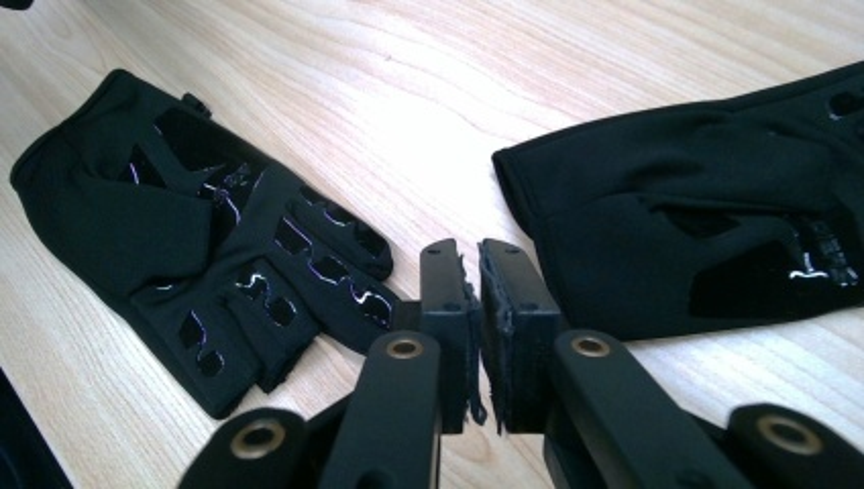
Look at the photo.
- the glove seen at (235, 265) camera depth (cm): 18.5
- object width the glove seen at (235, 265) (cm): 9.4
